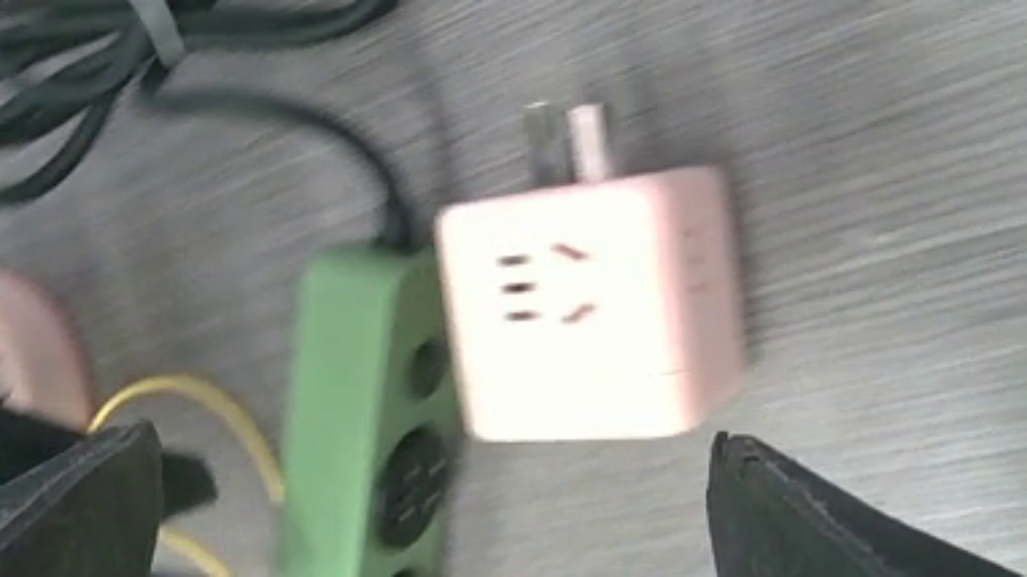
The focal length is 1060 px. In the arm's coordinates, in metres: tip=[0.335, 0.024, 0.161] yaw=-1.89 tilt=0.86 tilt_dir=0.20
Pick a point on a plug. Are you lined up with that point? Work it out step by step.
Plug: at (594, 295)
Spot straight below the gripper: (643, 350)
Error right in the picture ≈ -0.011 m
Error up in the picture ≈ 0.011 m
Picture right, in the arm's axes = (cos(yaw), sin(yaw)) = (cos(-1.89), sin(-1.89)) = (-0.314, -0.949)
Picture up, in the arm's axes = (-sin(yaw), cos(yaw)) = (0.949, -0.314)
Move = error right * picture right + error up * picture up = -0.011 * (-0.314, -0.949) + 0.011 * (0.949, -0.314) = (0.014, 0.007) m
Goal = tip + move = (0.335, 0.024) + (0.014, 0.007) = (0.349, 0.031) m
Distance to move = sqrt(0.014^2 + 0.007^2) = 0.016 m
Lined up (within 0.02 m)? 0.016 < 0.02, so yes
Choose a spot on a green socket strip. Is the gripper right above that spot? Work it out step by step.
Green socket strip: at (373, 405)
Spot straight below the gripper: (643, 350)
Error right in the picture ≈ -0.075 m
Error up in the picture ≈ -0.024 m
Picture right, in the arm's axes = (cos(yaw), sin(yaw)) = (cos(-1.89), sin(-1.89)) = (-0.314, -0.949)
Picture up, in the arm's axes = (-sin(yaw), cos(yaw)) = (0.949, -0.314)
Move = error right * picture right + error up * picture up = -0.075 * (-0.314, -0.949) + (-0.024) * (0.949, -0.314) = (0.001, 0.079) m
Goal = tip + move = (0.335, 0.024) + (0.001, 0.079) = (0.336, 0.103) m
Distance to move = sqrt(0.001^2 + 0.079^2) = 0.079 m
Lined up (within 0.02 m)? 0.079 >= 0.02, so no
